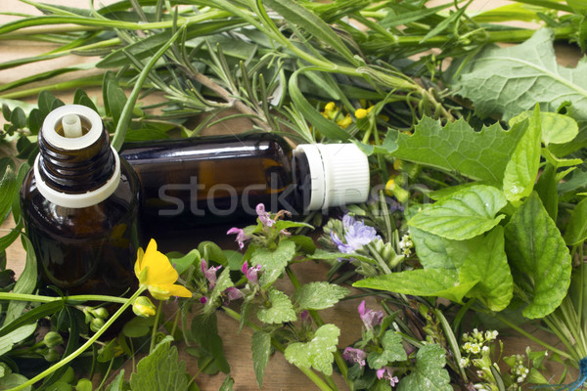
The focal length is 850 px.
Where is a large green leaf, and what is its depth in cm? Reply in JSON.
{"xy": [461, 148], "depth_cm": 26.3}
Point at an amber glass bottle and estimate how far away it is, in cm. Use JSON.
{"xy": [242, 178], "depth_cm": 27.5}
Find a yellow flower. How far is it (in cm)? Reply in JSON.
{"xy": [158, 274], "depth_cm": 22.0}
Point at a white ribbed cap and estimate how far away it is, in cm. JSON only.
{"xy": [336, 174], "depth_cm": 27.5}
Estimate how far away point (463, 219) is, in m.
0.246
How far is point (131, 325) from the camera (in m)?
0.261
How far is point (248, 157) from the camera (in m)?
0.277
